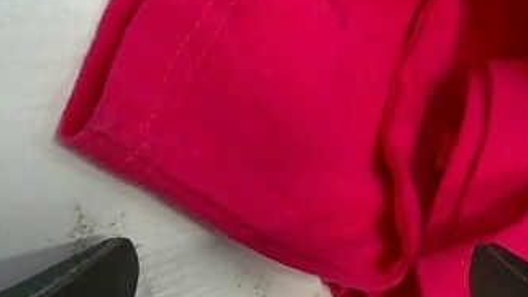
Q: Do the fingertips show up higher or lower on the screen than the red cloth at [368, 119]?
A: lower
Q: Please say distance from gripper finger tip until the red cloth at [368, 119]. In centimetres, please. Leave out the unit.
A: 8.2
